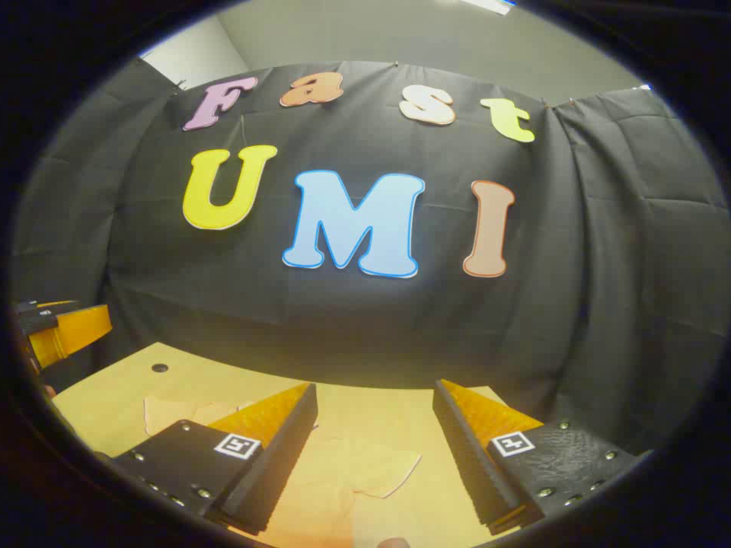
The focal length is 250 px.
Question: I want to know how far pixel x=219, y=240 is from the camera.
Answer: Close to 0.597 m.

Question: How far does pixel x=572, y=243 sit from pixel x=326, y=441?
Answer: I get 0.977 m.

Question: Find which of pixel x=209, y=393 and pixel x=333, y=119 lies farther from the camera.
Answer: Pixel x=333, y=119 sits farther back.

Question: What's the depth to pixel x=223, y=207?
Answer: Roughly 0.591 m from the viewpoint.

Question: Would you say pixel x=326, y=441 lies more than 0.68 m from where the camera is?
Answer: No

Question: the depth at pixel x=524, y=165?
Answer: Roughly 0.622 m.

